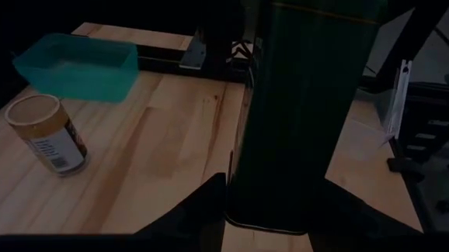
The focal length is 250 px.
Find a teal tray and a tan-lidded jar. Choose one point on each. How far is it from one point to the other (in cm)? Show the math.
Teal tray: pixel (88, 74), depth ≈ 45.0 cm
Tan-lidded jar: pixel (37, 117), depth ≈ 30.4 cm
Gap across the image ≈ 9.5 cm
Depth gap = 45.0 − 30.4 = 14.6 cm
Total distance = √(gap across the image² + depth gap²) = √(9.5² + 14.6²) = 17.4 cm
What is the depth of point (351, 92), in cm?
7.2
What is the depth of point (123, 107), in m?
0.485
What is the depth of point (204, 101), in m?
0.516
